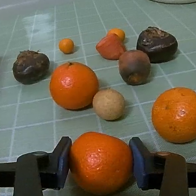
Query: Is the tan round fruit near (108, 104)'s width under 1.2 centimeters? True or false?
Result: False.
